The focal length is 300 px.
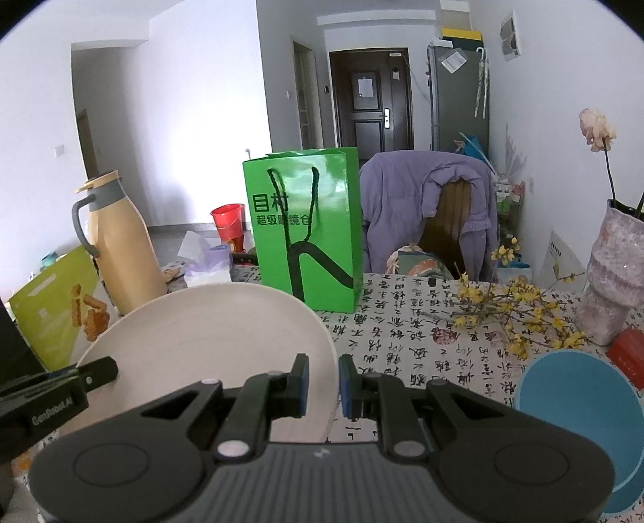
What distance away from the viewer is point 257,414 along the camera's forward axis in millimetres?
69

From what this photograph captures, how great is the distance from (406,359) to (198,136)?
3.25m

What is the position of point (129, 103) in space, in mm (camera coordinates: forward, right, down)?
(2623, -2438, -2357)

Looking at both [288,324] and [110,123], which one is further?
[110,123]

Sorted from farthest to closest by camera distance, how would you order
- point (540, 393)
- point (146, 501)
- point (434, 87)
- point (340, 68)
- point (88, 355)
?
point (340, 68), point (434, 87), point (540, 393), point (88, 355), point (146, 501)

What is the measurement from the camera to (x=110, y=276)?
1.800ft

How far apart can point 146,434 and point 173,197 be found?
3875mm

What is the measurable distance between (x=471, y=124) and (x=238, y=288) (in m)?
3.14

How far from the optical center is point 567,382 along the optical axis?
0.729ft

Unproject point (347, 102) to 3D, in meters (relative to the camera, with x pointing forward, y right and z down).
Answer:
(4.232, 0.411, -3.097)

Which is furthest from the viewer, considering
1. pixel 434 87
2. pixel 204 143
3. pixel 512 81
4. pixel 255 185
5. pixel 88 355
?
pixel 204 143

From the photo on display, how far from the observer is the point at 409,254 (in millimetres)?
978

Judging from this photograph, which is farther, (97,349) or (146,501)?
(97,349)

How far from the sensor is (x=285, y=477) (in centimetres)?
4.7

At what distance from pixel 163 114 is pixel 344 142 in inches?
117.60

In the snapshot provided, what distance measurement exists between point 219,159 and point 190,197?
0.67m

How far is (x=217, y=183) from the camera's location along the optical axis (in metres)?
3.01

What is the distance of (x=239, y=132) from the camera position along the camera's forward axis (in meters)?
2.61

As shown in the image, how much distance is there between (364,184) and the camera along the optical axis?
111.7cm

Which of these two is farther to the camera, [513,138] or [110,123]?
[110,123]

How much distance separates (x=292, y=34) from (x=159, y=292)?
3615 mm

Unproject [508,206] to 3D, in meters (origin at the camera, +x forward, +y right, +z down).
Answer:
(1.639, 1.221, -0.552)

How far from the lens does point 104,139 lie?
3.00 metres
